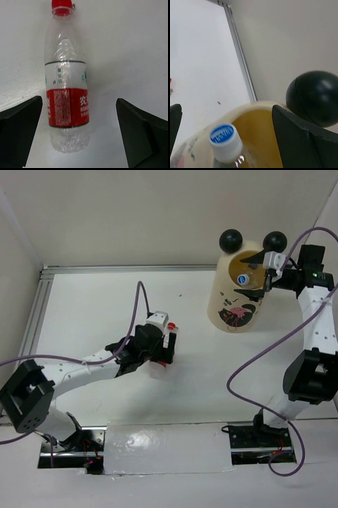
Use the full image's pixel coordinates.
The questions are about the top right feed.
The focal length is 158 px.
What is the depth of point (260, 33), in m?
0.687
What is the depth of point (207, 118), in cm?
50.3
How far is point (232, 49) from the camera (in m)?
0.741
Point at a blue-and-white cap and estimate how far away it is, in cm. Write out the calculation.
Pixel: (225, 142)
Edge pixels: (220, 124), (232, 161)
Size in pixels = sqrt((232 - 220)^2 + (161 - 124)^2) = 39 px
Real size ≈ 3.9 cm
Depth = focal length * real size / size in pixels = 158 * 3.9 / 39 = 15.8 cm
